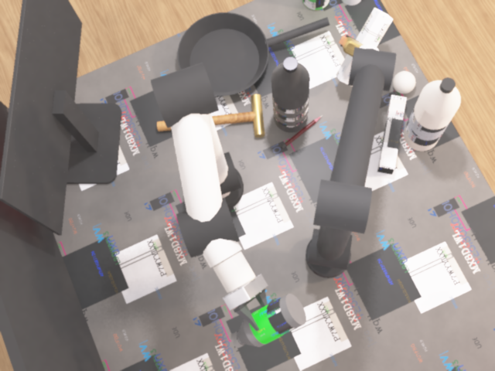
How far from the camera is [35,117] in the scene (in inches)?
55.11

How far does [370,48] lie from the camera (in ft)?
4.97

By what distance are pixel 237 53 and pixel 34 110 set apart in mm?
617

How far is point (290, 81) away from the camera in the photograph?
1.49m

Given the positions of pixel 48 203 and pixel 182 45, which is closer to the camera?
pixel 48 203

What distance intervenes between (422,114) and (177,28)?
54.42 inches

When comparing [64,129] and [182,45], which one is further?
[182,45]

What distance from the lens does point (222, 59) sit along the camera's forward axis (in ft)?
5.93

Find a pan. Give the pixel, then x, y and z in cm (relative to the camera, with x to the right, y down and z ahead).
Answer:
(232,49), at (-4.0, -36.3, 181.4)

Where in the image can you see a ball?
[404, 82]

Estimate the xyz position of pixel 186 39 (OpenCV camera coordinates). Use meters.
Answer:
(-0.163, -0.388, 1.796)

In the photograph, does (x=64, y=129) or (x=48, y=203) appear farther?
(x=64, y=129)

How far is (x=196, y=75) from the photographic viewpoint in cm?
119.8

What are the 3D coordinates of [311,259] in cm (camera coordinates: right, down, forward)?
(14.4, 16.7, 153.4)

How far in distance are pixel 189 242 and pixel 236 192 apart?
1.334ft

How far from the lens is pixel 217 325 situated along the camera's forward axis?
162.3 centimetres

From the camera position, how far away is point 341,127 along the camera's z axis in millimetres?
1739

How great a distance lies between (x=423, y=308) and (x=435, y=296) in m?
0.04

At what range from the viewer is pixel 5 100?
260.7 centimetres
